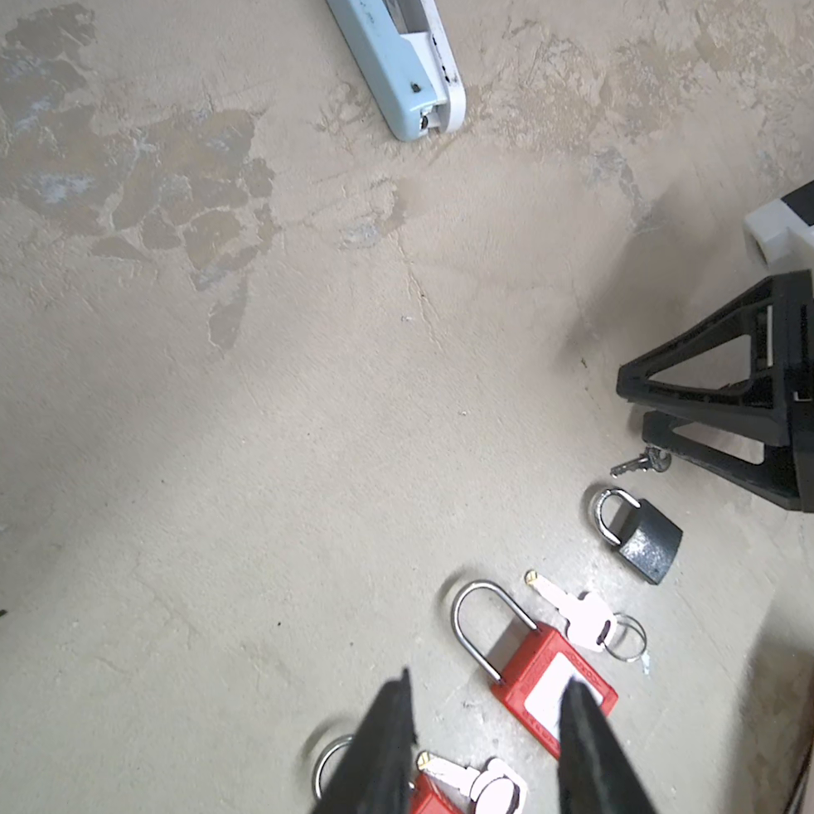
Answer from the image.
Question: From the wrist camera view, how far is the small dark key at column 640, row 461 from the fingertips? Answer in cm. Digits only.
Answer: 23.3

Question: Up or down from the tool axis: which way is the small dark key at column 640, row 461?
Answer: down

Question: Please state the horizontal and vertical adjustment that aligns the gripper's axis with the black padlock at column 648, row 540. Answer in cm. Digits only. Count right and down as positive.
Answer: 8.7, 10.5

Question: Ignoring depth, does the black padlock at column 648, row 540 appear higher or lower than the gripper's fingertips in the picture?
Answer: higher

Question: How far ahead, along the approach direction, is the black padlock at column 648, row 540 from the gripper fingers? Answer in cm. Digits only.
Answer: 16.6

